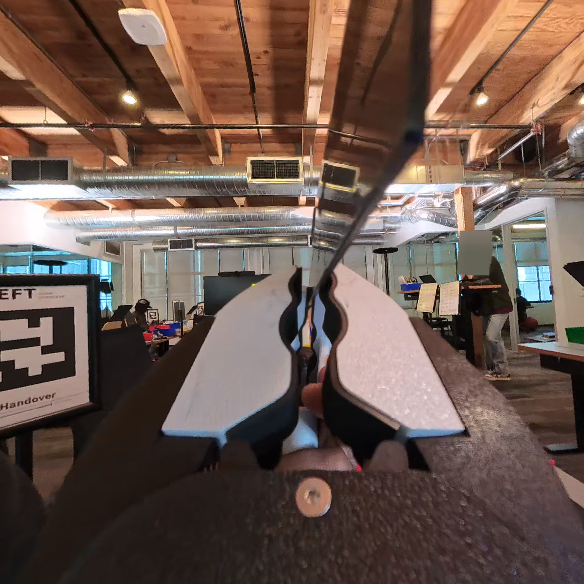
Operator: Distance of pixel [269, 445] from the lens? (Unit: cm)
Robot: 7.6cm.
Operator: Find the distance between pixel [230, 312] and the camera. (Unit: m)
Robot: 0.099m.
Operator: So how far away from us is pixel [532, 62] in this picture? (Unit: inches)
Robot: 113.1in.
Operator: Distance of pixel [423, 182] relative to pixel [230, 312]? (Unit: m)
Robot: 4.443m.
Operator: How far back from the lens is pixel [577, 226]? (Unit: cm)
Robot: 415.1cm.
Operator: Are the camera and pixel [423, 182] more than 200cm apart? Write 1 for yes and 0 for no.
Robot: 1
